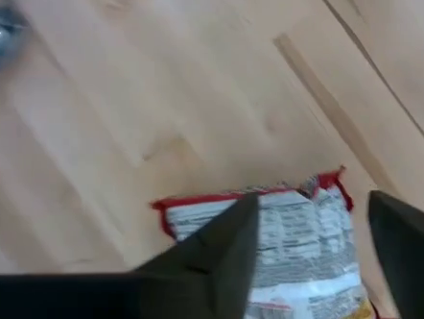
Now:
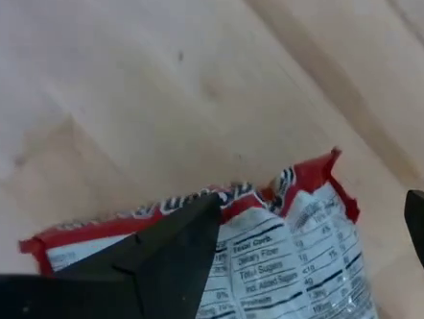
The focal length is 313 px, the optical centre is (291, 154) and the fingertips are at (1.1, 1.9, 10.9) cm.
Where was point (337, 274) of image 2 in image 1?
[336, 236]
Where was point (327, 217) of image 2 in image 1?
[335, 202]
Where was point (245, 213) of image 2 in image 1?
[286, 193]
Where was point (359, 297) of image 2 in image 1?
[348, 253]
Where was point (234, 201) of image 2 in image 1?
[280, 188]
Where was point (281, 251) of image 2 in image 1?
[307, 216]
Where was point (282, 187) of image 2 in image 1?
[309, 187]
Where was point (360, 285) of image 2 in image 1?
[349, 247]
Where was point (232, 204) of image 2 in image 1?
[279, 189]
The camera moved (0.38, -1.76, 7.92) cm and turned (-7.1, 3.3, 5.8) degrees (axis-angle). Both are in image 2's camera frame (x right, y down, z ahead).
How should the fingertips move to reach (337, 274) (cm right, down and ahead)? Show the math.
Match in image 1: (336, 236)
Lens distortion: small
Corrected for the turn = (336, 236) rotated by (7.1, -3.3, -5.8) degrees = (323, 191)
Shift in y = 191 − 274 = -83 px
Pixels from centre = 191 − 154 = 37 px
Depth = (focal length × move down − pixels from centre × move ahead) ÷ shift = (313 × (-1.76) − 37 × 7.92) ÷ (-83) = (-550.88 − 293.04) ÷ (-83) = -843.92 ÷ (-83) = 10.2 cm
Right of the camera = (x − centre x) × depth ÷ focal length = (337 − 291) × 10.2 ÷ 313 = 1.5 cm
Down from the camera = (y − centre y) × depth ÷ focal length = (274 − 154) × 10.2 ÷ 313 = 3.9 cm
Offset = (right, down, depth) − fingertips = (1.5, 3.9, 10.2) − (1.1, 1.9, 10.9) = (0.4, 2.0, -0.7) cm
If I closed now, would that point be between the fingertips? maybe
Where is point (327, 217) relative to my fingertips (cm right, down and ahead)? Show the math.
Match in image 1: (335, 202)
Lens distortion: small
Corrected for the turn = (335, 202) rotated by (7.1, -3.3, -5.8) degrees = (319, 159)
Shift in y = 159 − 217 = -58 px
Pixels from centre = 159 − 154 = 5 px
Depth = (focal length × move down − pixels from centre × move ahead) ÷ shift = (313 × (-1.76) − 5 × 7.92) ÷ (-58) = (-550.88 − 39.6) ÷ (-58) = -590.48 ÷ (-58) = 10.2 cm
Right of the camera = (x − centre x) × depth ÷ focal length = (327 − 291) × 10.2 ÷ 313 = 1.2 cm
Down from the camera = (y − centre y) × depth ÷ focal length = (217 − 154) × 10.2 ÷ 313 = 2.1 cm
Offset = (right, down, depth) − fingertips = (1.2, 2.1, 10.2) − (1.1, 1.9, 10.9) = (0.1, 0.2, -0.7) cm
If I closed now, would that point be between the fingertips? yes
